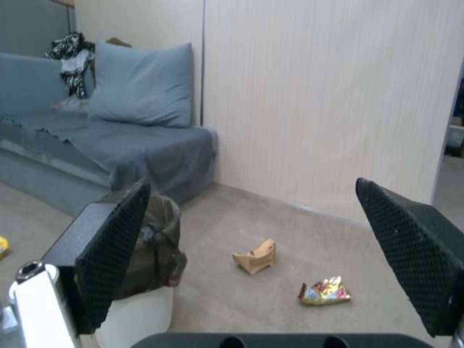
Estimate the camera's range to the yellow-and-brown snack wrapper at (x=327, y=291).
about 0.789 m
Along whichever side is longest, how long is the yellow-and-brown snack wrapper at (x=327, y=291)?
about 0.170 m
